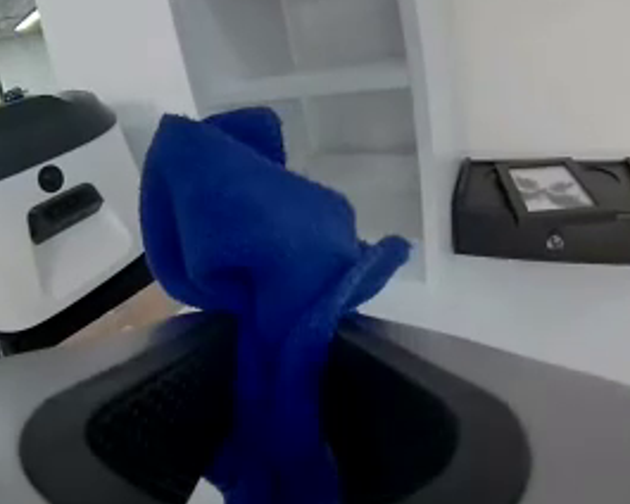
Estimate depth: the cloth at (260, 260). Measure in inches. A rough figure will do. 4
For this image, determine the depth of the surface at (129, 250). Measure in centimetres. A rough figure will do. 77
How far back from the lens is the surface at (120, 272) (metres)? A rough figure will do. 0.77
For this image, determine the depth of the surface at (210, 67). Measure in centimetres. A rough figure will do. 40
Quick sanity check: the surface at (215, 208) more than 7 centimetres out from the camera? yes
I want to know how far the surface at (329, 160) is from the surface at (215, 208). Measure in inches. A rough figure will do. 23
